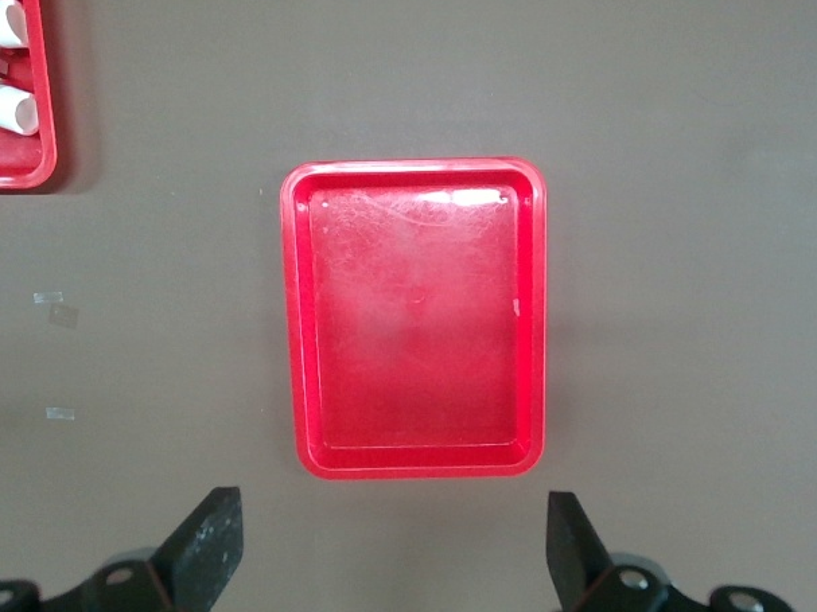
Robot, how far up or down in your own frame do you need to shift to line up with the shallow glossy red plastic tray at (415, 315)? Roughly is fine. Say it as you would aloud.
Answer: up one centimetre
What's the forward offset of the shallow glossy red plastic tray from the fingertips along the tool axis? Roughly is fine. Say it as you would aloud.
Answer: forty centimetres
